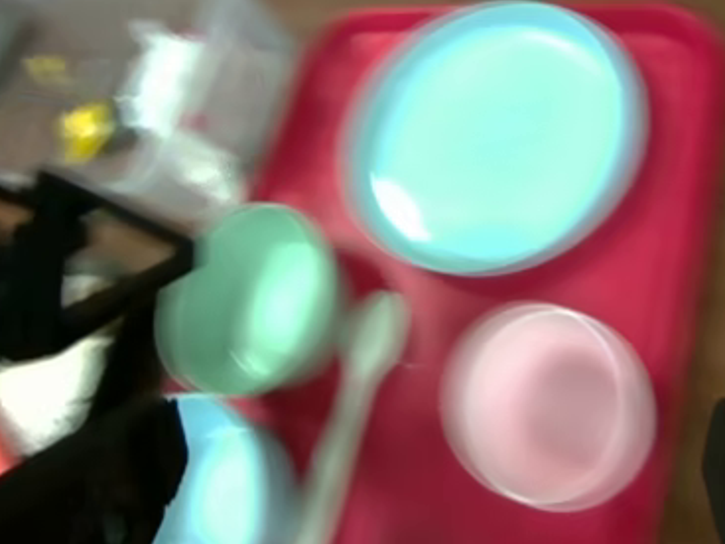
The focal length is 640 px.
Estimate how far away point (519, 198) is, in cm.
38.5
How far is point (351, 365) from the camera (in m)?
0.390
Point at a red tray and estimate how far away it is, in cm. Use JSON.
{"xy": [625, 278], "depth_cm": 34.3}
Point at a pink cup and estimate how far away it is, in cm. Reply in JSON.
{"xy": [550, 410], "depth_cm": 32.7}
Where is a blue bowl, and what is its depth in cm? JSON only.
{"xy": [493, 142], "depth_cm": 40.7}
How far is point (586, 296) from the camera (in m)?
0.348
